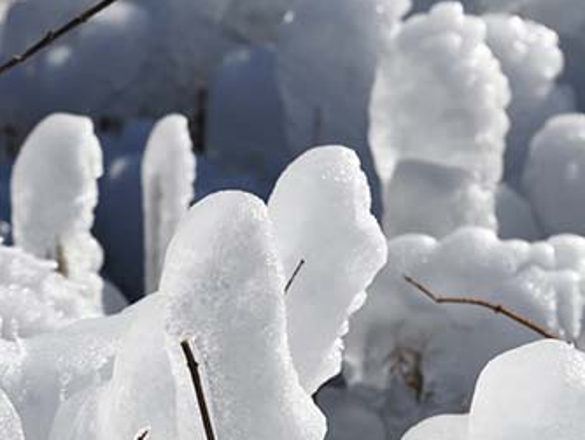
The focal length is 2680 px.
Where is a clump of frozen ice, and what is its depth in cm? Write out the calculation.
Location: (58, 195)
Edge pixels: (56, 114), (63, 274)
Size in the image = √((63 - 56)² + (274 - 114)²) = 160 px
Real size ≈ 9.4 cm
Depth = focal length · real size / size in the image = 2680 · 9.4 / 160 = 157.4 cm
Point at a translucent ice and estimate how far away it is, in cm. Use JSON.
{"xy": [226, 333], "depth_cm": 102.4}
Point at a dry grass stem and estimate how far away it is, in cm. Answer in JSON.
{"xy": [207, 432], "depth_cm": 102.8}
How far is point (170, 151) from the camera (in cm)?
154.2
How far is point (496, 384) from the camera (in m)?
1.048
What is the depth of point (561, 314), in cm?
155.5
